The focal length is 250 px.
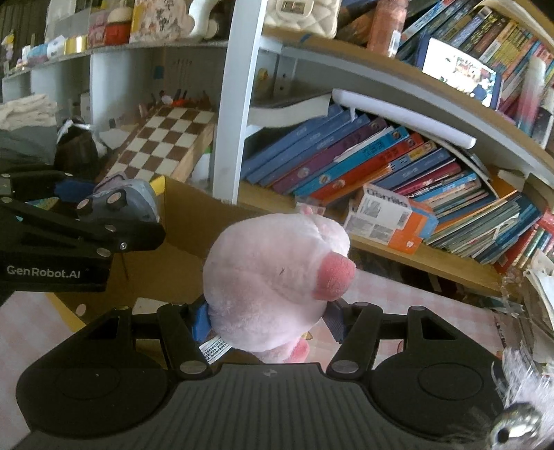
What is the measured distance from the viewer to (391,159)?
1.294 ft

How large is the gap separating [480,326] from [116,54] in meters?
1.01

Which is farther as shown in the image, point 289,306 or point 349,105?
point 349,105

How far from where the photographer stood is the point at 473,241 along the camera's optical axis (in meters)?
0.41

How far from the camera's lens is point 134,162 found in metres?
0.38

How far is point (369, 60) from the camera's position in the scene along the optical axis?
0.26 m

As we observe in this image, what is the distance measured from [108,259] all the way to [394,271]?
578 mm

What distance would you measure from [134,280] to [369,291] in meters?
0.35

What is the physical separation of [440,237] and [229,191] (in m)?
0.41

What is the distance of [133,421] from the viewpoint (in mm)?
35

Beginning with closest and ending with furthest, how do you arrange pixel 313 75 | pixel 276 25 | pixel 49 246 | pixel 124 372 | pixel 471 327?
1. pixel 124 372
2. pixel 49 246
3. pixel 276 25
4. pixel 471 327
5. pixel 313 75

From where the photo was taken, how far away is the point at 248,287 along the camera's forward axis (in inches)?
3.88

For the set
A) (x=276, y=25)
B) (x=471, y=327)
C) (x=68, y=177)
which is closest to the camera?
(x=68, y=177)

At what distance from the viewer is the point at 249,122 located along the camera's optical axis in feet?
1.24

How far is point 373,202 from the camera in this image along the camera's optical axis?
38.3cm

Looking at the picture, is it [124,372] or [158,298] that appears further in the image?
[158,298]

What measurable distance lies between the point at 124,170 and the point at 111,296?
0.21 metres

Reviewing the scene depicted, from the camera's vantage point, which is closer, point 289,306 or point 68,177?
point 289,306

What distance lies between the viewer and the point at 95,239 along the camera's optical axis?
10.3cm

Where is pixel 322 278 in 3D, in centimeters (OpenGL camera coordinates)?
(2.0, -1.8, -9.4)

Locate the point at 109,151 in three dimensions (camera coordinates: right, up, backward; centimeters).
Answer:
(-33.8, 16.8, -45.6)

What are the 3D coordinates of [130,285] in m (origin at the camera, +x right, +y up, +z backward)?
(-0.186, -0.074, -0.308)

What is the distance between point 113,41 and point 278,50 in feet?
1.15
